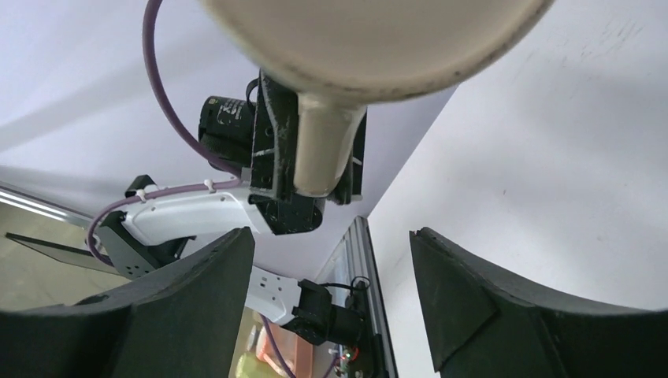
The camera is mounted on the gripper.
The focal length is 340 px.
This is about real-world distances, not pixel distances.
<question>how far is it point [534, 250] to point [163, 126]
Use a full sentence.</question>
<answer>From point [534, 250] to point [163, 126] it is 28.4 inches.</answer>
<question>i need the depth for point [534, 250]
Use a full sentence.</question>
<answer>Relative to the camera, point [534, 250] sits at a depth of 13.7 inches.</answer>
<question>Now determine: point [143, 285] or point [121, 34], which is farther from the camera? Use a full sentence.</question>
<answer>Depth comparison of point [143, 285] and point [121, 34]: the farther is point [121, 34].</answer>
